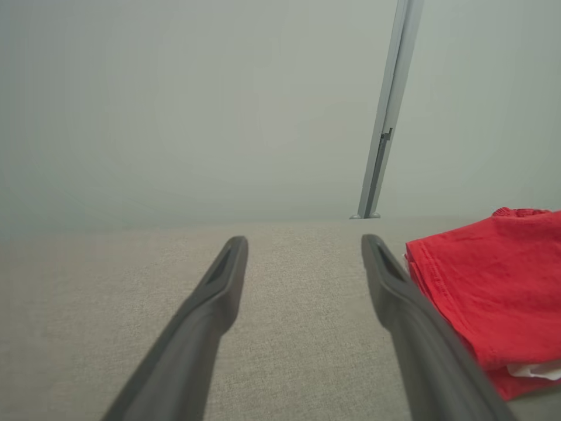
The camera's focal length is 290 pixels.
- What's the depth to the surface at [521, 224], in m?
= 0.258
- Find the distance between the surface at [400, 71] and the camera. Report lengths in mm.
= 729
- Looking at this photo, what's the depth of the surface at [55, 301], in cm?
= 28.7
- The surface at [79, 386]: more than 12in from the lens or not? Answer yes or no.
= No
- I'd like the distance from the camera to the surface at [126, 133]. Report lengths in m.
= 0.635
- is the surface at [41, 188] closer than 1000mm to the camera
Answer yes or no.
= Yes
